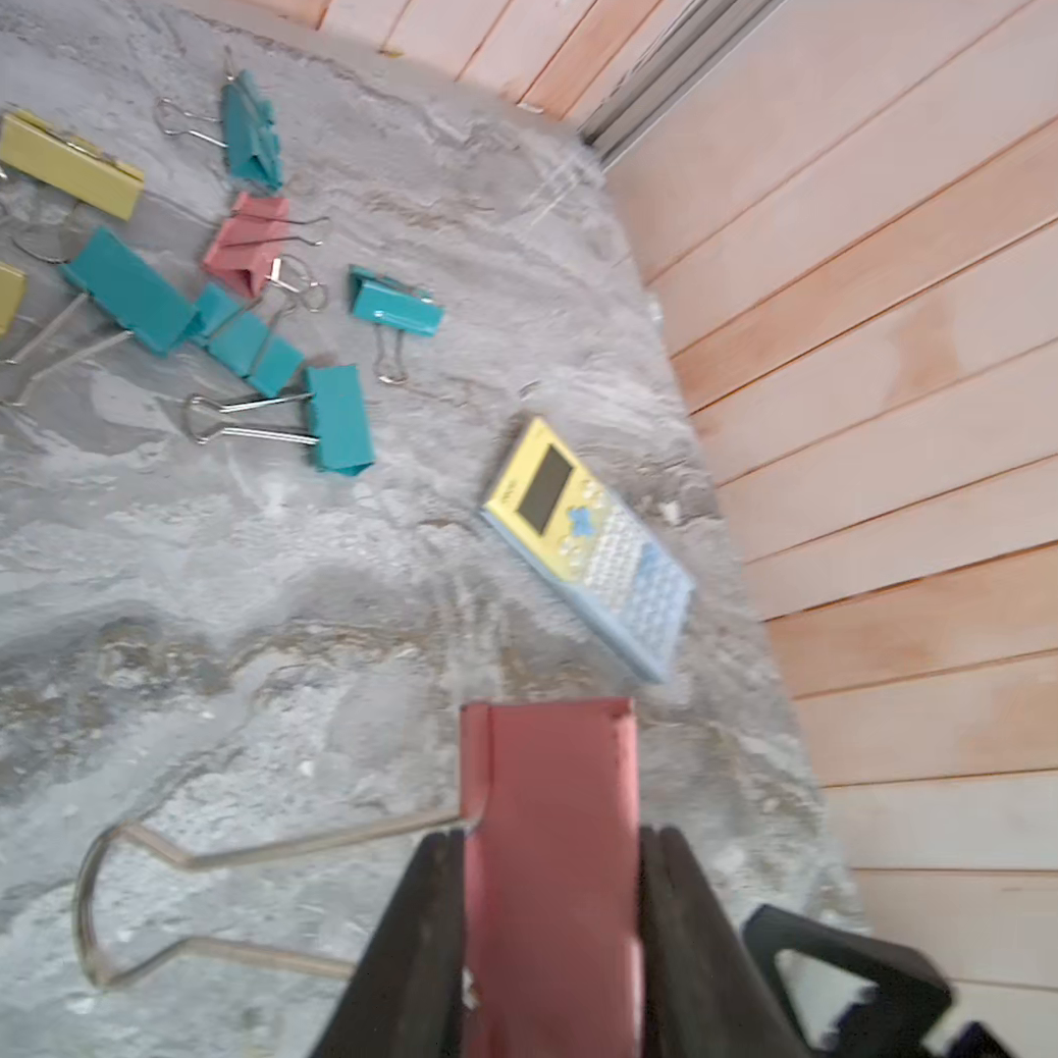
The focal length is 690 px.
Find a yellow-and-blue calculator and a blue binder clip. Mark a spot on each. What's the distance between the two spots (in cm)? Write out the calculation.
Yellow-and-blue calculator: pixel (558, 513), depth ≈ 41.3 cm
Blue binder clip: pixel (339, 423), depth ≈ 33.1 cm
Offset across the image ≈ 11.5 cm
Depth offset = 41.3 - 33.1 = 8.2 cm
Straight-line distance = sqrt(offset across the image^2 + depth offset^2) = sqrt(11.5^2 + 8.2^2) = 14.1 cm
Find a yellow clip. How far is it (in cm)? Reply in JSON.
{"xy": [54, 156], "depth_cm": 28.0}
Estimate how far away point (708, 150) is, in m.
0.572
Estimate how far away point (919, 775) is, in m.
0.516
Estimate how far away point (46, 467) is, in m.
0.258
